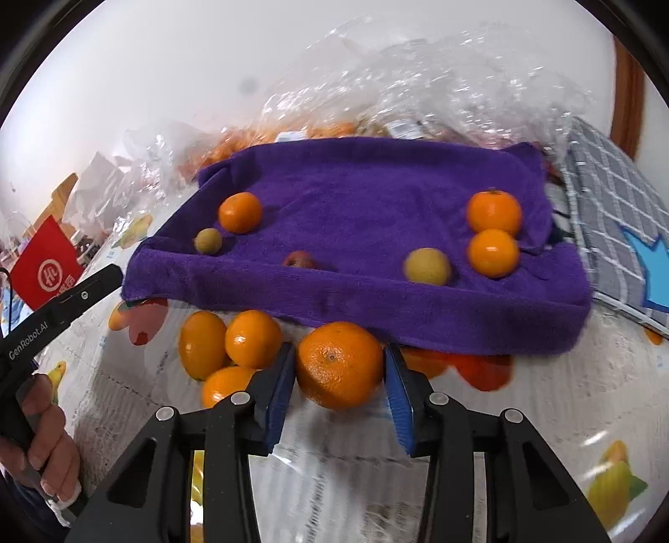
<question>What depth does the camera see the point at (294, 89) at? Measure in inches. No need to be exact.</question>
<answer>12 inches</answer>
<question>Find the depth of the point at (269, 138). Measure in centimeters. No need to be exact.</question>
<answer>33 centimeters</answer>
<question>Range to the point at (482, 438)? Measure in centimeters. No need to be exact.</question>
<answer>6 centimeters</answer>
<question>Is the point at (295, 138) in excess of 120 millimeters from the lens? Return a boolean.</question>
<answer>true</answer>
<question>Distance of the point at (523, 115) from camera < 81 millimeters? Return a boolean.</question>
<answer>false</answer>
